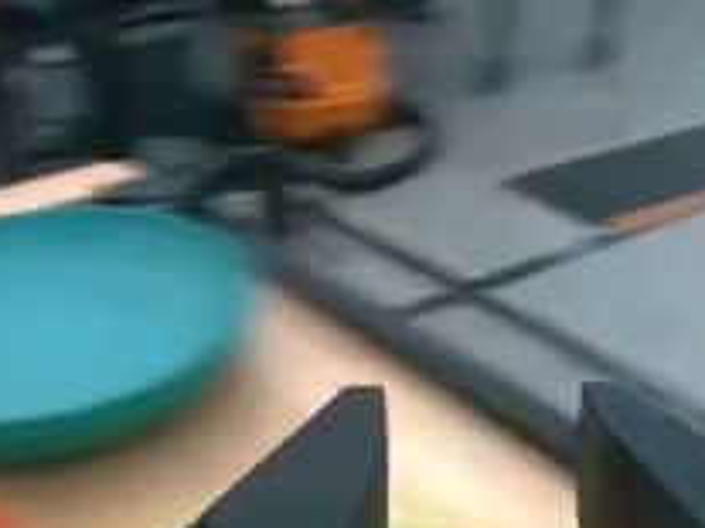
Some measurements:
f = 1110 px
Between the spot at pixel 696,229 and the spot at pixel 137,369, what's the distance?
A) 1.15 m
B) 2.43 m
B) 2.43 m

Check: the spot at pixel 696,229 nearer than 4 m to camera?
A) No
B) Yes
B) Yes

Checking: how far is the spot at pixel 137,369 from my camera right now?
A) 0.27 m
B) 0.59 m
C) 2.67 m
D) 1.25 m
B) 0.59 m

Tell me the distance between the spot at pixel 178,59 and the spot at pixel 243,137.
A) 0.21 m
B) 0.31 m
B) 0.31 m

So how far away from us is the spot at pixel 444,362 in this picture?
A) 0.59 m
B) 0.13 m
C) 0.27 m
A) 0.59 m

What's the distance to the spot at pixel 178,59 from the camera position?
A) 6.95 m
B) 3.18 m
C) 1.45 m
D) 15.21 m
B) 3.18 m

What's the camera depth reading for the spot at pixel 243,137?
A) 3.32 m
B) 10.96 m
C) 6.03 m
A) 3.32 m

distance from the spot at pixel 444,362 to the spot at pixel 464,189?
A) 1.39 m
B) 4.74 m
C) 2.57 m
C) 2.57 m

